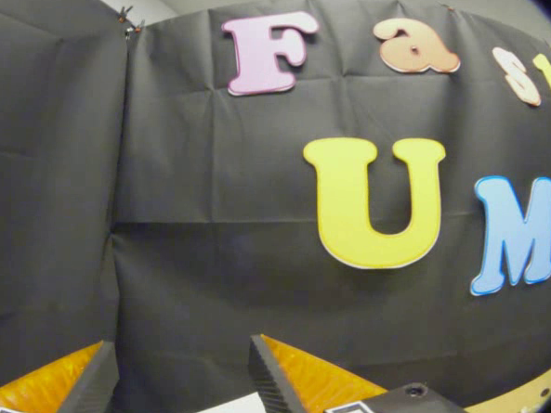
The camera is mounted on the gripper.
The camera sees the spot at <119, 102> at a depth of 80.8 cm.
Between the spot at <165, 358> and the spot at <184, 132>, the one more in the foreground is the spot at <165, 358>.
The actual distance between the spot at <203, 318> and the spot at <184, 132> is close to 57.6 cm.
